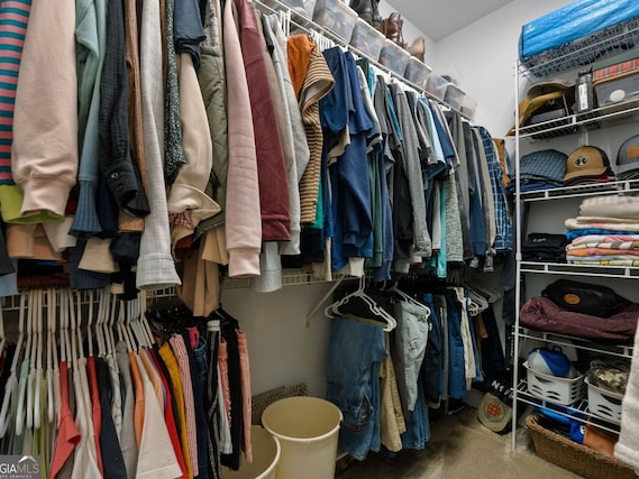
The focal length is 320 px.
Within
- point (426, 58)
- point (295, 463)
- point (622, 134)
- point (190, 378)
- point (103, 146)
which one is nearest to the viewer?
point (103, 146)

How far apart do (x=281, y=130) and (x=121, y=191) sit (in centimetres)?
44

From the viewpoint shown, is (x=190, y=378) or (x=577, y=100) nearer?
(x=190, y=378)

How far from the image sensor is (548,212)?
2000 millimetres

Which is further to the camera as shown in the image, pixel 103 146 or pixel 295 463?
pixel 295 463

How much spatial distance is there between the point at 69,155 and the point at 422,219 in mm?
1106

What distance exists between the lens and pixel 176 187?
2.25ft

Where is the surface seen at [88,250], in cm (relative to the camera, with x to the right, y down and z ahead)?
(-45, 2, 63)

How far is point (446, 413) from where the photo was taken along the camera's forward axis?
2059 mm

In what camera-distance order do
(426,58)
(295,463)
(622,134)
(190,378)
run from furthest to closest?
(426,58)
(622,134)
(295,463)
(190,378)

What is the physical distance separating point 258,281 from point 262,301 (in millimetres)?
624

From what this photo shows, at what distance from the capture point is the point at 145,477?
0.70 metres

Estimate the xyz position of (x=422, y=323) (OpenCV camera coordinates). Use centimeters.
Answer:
(49, 39, 146)

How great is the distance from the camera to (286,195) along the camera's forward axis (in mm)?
809

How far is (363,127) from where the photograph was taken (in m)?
1.05

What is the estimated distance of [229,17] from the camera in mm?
840

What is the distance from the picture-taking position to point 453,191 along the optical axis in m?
1.50

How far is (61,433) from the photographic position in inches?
25.8

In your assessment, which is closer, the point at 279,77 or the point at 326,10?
the point at 279,77

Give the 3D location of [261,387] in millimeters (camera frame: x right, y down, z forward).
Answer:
(-267, 684, 1462)

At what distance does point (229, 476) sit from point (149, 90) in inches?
53.8

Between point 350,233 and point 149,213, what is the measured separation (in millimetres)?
612

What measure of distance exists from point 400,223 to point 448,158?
1.50ft
